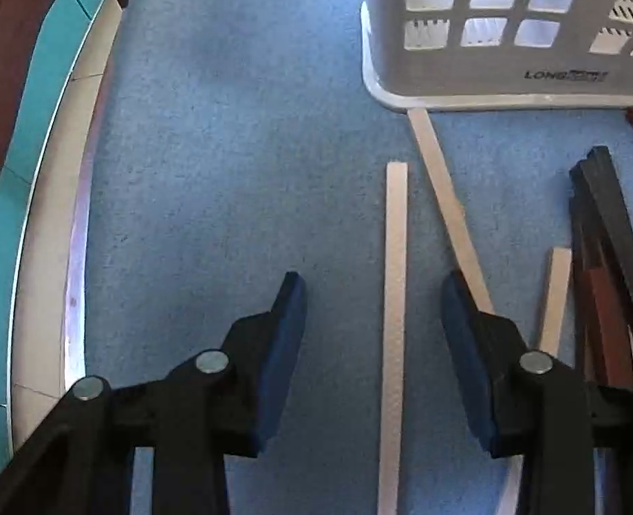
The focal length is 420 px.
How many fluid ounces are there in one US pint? There are 16 US fluid ounces in one US pint.
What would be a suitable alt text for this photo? A black two-fingered gripper reaches over a blue-grey surface with pale wooden sticks and a grey plastic basket.
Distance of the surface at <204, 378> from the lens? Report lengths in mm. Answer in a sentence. The distance between the camera and the surface at <204, 378> comes out to 81mm.
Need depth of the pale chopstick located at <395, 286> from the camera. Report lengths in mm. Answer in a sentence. As far as I can tell, the pale chopstick located at <395, 286> is 123mm from the camera.
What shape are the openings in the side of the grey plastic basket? They are roughly square, four-sided holes.
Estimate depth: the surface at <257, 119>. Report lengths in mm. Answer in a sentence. The z-distance from the camera to the surface at <257, 119> is 138mm.
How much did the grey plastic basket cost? Can't tell from the photo.
